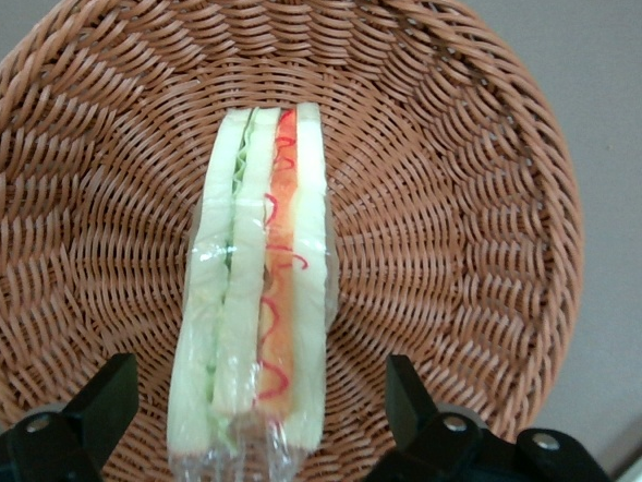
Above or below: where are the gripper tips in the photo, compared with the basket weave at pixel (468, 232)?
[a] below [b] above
a
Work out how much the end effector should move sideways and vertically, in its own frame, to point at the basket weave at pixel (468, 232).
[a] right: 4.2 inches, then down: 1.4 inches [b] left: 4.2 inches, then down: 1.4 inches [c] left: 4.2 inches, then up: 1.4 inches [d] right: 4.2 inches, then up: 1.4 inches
d
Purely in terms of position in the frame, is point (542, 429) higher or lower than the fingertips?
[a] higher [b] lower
b
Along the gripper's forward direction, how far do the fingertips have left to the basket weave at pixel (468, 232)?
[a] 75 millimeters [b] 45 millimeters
a
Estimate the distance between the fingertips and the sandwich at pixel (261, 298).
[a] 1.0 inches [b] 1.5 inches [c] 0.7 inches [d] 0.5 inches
b
